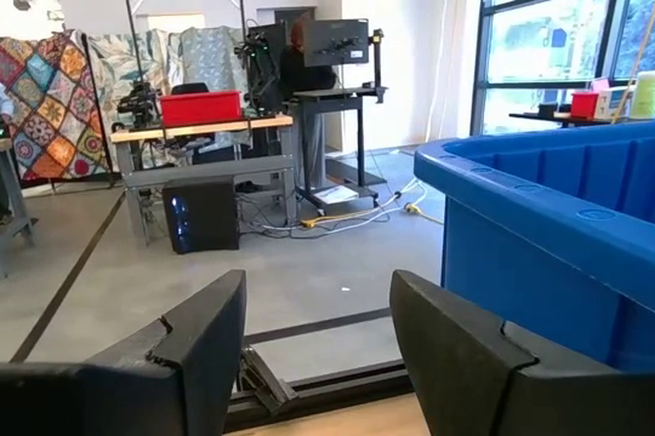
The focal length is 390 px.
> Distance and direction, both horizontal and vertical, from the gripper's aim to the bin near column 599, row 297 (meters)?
About 0.106 m to the right and 0.019 m down.
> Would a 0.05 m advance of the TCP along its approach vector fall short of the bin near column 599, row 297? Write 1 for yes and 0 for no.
0
